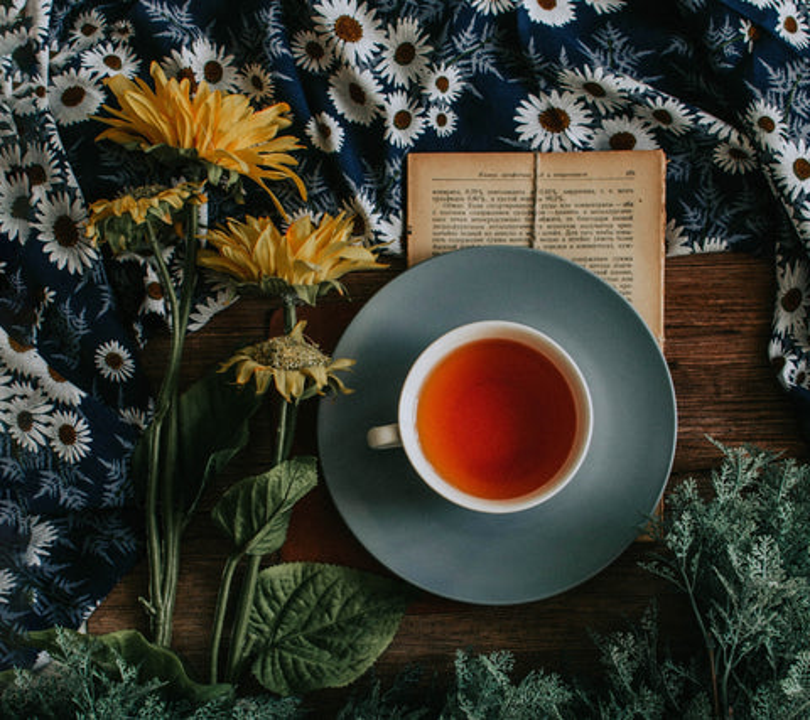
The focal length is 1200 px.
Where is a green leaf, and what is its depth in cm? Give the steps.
Pixel: (134, 658)
Opposite edges: (29, 633), (232, 693)
Apparent span = √((232 − 29)² + (693 − 633)²) = 212 px
Physical span ≈ 10.0 cm
Depth = focal length × physical span / apparent span = 1200 × 10.0 / 212 = 56.6 cm
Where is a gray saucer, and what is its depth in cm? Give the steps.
Pixel: (527, 533)
Opposite edges: (439, 594), (567, 263)
Apparent span = √((567 − 439)² + (594 − 263)²) = 355 px
Physical span ≈ 17.2 cm
Depth = focal length × physical span / apparent span = 1200 × 17.2 / 355 = 58.1 cm
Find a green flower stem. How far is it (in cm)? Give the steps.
Pixel: (167, 445)
Opposite edges: (161, 644), (191, 206)
Apparent span = √((191 − 161)² + (644 − 206)²) = 439 px
Physical span ≈ 22.0 cm
Depth = focal length × physical span / apparent span = 1200 × 22.0 / 439 = 60.1 cm
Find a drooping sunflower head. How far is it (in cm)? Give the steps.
Pixel: (203, 130)
Opposite edges: (105, 107), (296, 161)
Apparent span = √((296 − 105)² + (161 − 107)²) = 198 px
Physical span ≈ 9.2 cm
Depth = focal length × physical span / apparent span = 1200 × 9.2 / 198 = 55.8 cm
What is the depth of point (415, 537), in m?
0.583
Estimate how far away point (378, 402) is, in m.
0.588
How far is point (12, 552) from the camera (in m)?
0.607
